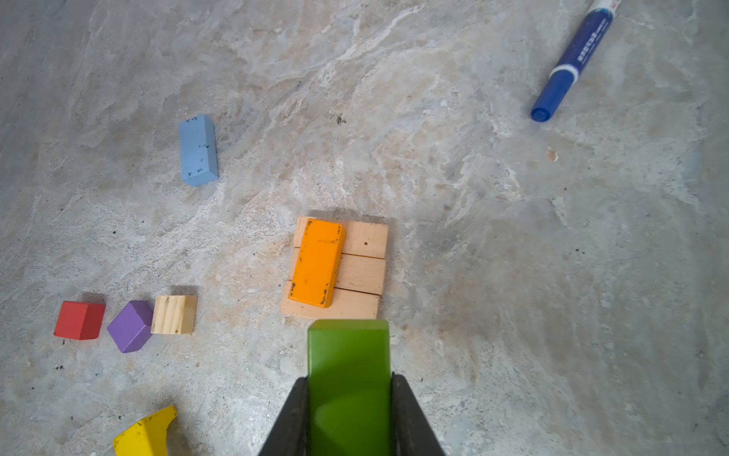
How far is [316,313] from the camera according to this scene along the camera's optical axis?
0.195 meters

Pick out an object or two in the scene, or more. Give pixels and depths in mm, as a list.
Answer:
- red wooden cube [79, 319]: 232 mm
- green oblong wooden bar [349, 352]: 89 mm

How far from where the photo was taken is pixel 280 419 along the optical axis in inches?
2.82

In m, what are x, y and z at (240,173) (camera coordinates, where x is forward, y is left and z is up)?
(0.248, 0.107, 0.065)

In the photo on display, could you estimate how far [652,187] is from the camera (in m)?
0.182

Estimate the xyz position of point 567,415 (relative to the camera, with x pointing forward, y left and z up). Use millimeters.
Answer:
(166, -141, -103)

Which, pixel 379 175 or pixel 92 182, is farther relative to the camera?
pixel 92 182

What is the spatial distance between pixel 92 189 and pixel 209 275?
180 millimetres

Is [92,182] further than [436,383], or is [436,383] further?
[92,182]

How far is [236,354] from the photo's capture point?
214 mm

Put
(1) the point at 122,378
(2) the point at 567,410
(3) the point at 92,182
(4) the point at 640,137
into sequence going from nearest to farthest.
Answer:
1. (2) the point at 567,410
2. (4) the point at 640,137
3. (1) the point at 122,378
4. (3) the point at 92,182

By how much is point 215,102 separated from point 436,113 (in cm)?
22.6

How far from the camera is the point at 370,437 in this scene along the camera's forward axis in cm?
8.4

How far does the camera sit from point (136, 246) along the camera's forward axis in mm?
254

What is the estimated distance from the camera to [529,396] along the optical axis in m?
0.171

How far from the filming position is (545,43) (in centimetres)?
21.7

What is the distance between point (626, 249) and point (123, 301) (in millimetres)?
416

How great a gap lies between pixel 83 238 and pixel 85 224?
1.4cm
